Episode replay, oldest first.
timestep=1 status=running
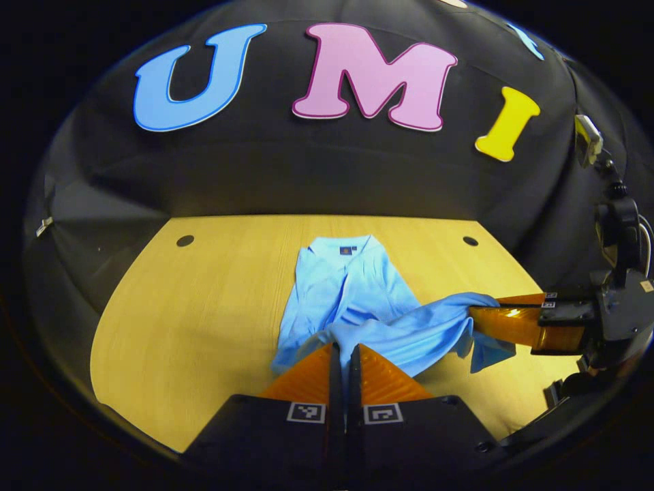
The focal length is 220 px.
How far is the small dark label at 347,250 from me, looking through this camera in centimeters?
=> Roughly 53.0 centimeters.
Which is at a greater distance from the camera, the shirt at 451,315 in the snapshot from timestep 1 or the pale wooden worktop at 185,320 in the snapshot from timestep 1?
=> The pale wooden worktop.
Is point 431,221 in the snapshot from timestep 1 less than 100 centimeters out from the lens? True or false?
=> True.
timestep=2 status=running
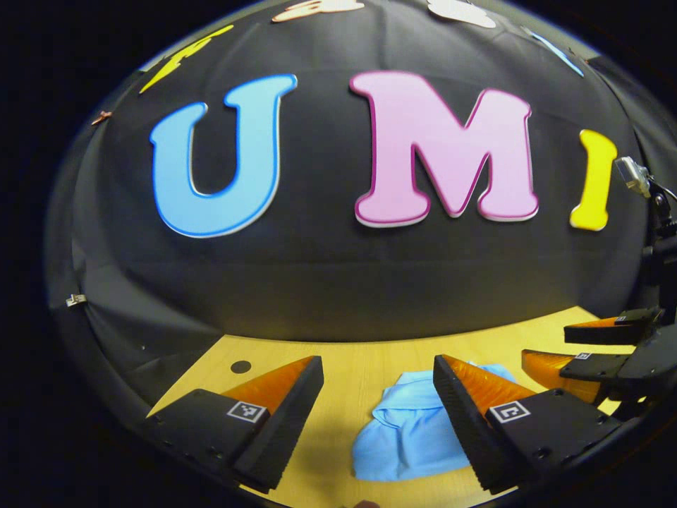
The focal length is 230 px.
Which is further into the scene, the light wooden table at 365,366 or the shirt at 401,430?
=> The light wooden table.
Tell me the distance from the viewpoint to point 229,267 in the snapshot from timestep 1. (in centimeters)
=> Roughly 44.4 centimeters.
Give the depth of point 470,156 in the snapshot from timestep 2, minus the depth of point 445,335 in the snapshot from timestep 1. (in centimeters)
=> 14.0 centimeters.
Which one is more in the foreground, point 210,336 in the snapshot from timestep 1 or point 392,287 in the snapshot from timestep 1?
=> Point 210,336 in the snapshot from timestep 1.
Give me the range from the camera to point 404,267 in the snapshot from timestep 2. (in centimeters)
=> Roughly 37.3 centimeters.
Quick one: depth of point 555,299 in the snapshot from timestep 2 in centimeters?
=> Roughly 38.5 centimeters.
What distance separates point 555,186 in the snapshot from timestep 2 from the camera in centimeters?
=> Roughly 27.9 centimeters.
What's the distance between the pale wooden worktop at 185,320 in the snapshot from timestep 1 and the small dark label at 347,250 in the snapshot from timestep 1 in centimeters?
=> Roughly 40.1 centimeters.
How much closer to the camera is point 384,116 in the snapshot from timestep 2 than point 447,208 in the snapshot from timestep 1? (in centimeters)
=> 35.1 centimeters.
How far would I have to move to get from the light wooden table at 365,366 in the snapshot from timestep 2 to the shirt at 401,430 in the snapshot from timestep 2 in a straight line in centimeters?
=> Roughly 18.4 centimeters.
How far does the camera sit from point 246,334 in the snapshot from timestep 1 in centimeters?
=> Roughly 31.0 centimeters.
